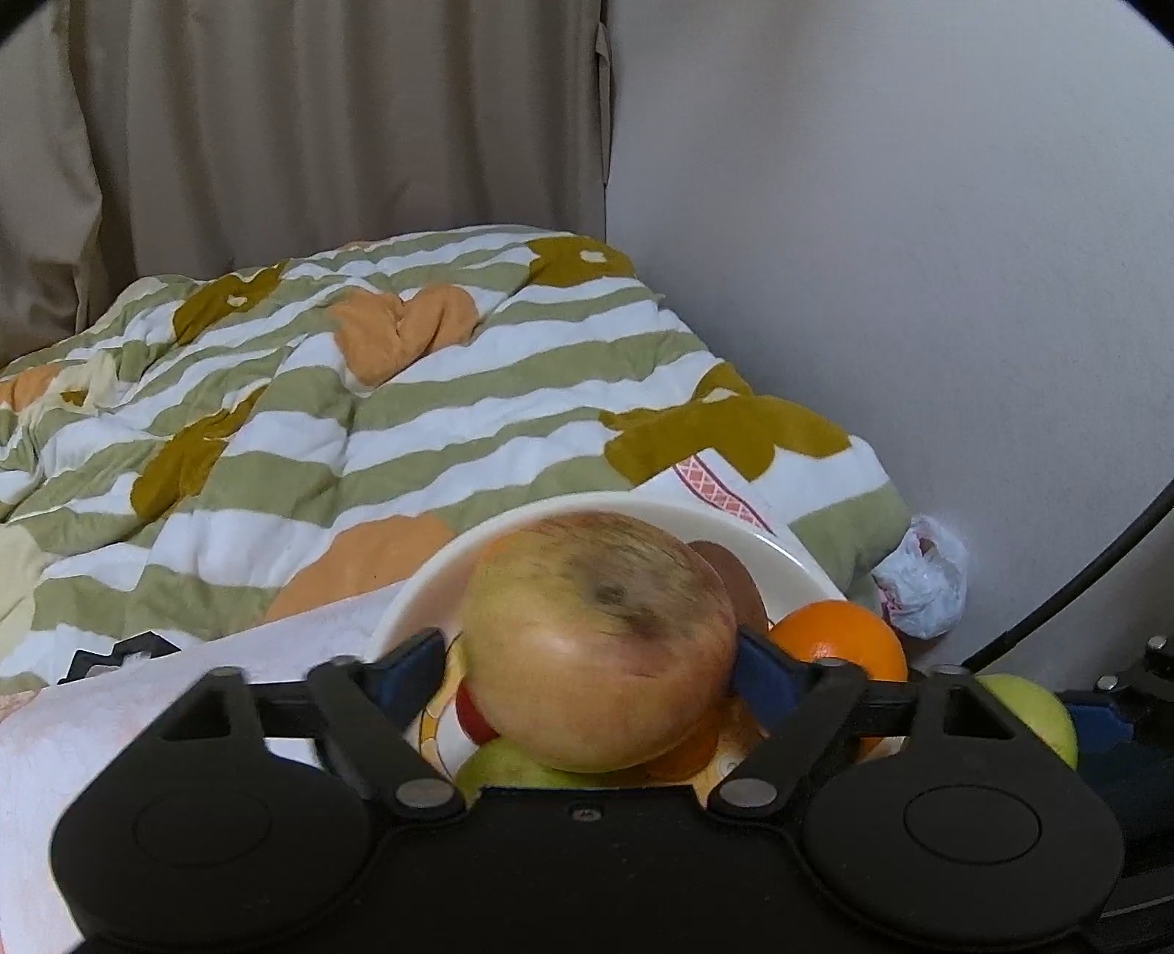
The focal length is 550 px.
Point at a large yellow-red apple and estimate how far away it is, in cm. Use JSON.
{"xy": [599, 638], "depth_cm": 10.9}
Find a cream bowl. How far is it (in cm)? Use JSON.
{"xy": [412, 595], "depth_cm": 19.9}
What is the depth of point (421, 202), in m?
1.061
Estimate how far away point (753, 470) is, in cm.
43.3
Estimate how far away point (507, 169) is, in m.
1.090
